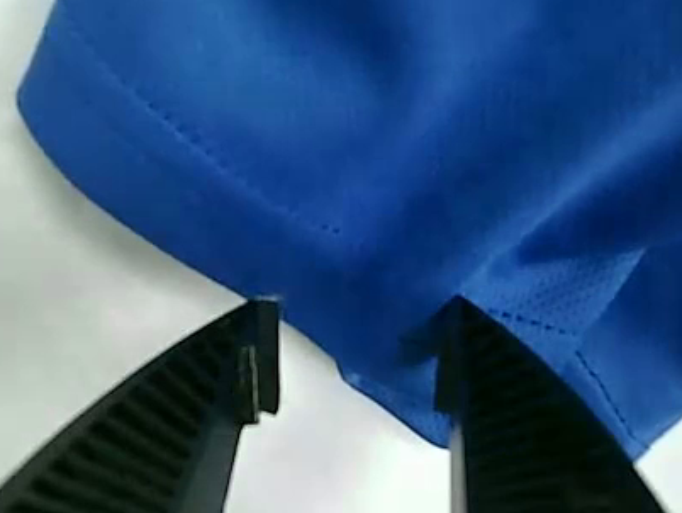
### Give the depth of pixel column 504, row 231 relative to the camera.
13.0 cm

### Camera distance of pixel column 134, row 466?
9.3 cm

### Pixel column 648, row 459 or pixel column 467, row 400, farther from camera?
pixel column 648, row 459

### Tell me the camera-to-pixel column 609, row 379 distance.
14.8 cm

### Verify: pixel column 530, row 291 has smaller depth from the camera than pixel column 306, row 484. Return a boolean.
true

